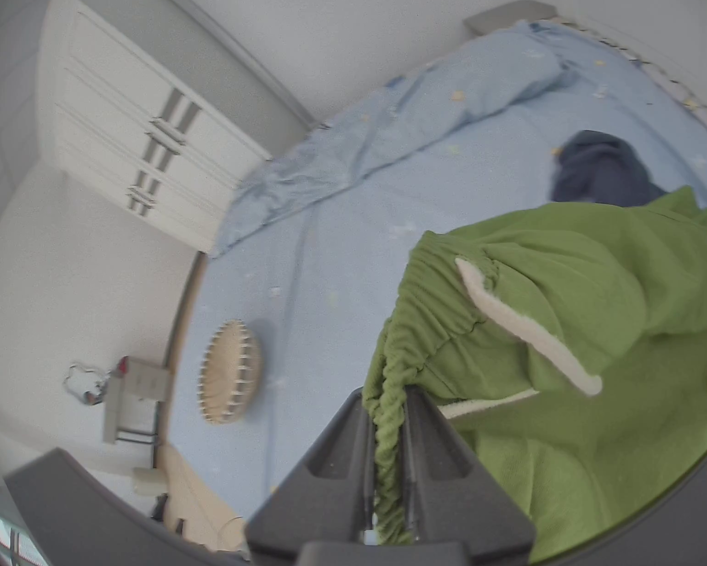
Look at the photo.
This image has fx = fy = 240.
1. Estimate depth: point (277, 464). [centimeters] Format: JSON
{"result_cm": 43.3}
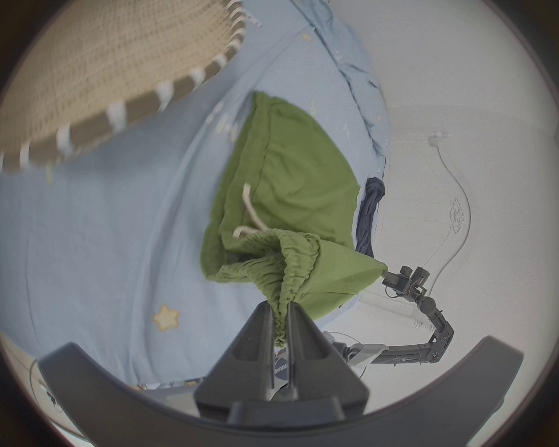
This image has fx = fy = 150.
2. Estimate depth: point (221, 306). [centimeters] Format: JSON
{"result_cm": 19.0}
